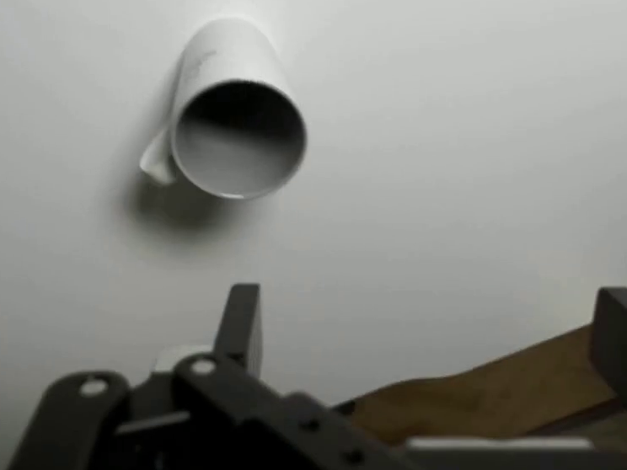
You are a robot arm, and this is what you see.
From where this photo was taken, how far away is the spot at pixel 537,258 in meters? Tell me briefly.
Depth: 0.685 meters.

Of the spot at pixel 318,136 and the spot at pixel 264,411, which lies nearer to the camera? Tell me briefly.
The spot at pixel 264,411 is nearer the lens.

Estimate, in the real 3D scene, the distance from the spot at pixel 318,136 to the spot at pixel 498,57. (in meters) Tell me briefly.
Looks like 0.165 meters.

I want to know how far the spot at pixel 398,3 is from the camera. (in meters) Tell me briefly.
That's 0.479 meters.

How do the spot at pixel 182,233 and the spot at pixel 471,402 compare, which is closer to the camera? Tell me briefly.
The spot at pixel 182,233 is closer to the camera.

